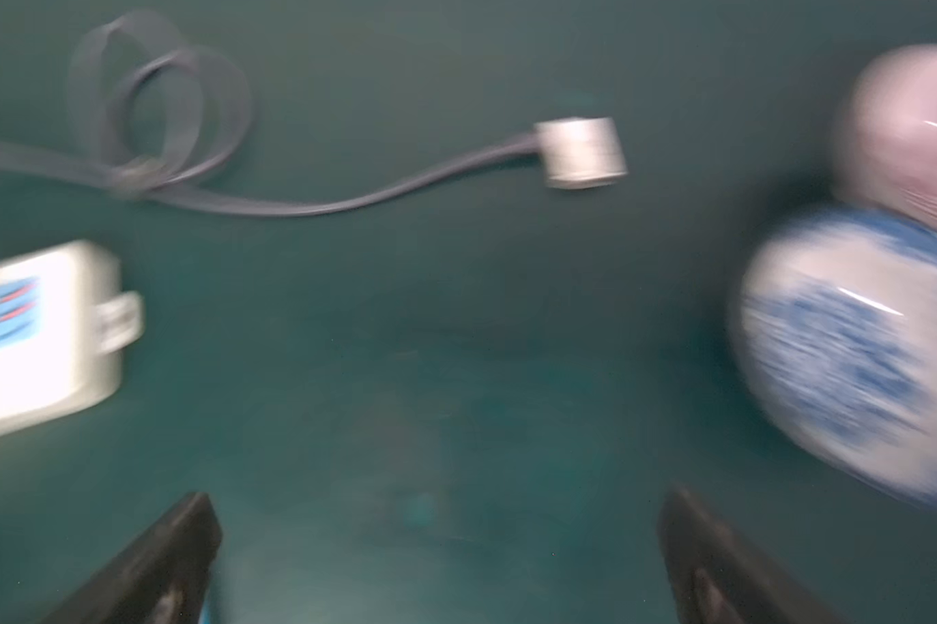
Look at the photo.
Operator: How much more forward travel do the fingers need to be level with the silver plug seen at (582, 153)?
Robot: approximately 23 cm
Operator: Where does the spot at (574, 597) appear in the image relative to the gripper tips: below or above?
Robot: below
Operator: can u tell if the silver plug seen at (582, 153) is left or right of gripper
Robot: right
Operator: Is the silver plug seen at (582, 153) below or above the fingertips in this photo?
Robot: above
